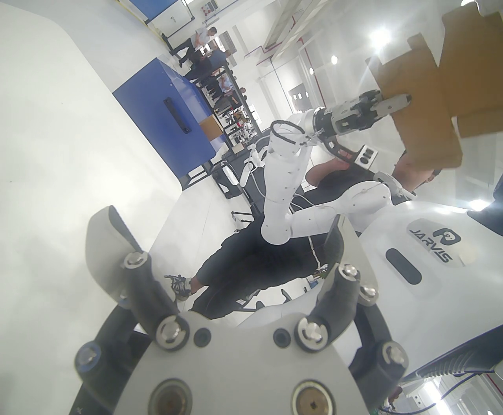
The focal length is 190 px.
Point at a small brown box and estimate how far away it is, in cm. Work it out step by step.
Location: (210, 124)
Edge pixels: (206, 118), (217, 137)
Apparent span = sqrt((217 - 206)^2 + (137 - 118)^2) = 22 px
Physical span: about 8.9 cm
Distance from the camera = focal length * physical span / apparent span = 190 * 8.9 / 22 = 76.9 cm
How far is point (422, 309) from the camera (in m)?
0.253
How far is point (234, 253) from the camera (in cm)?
97.6
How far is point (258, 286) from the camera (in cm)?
97.7
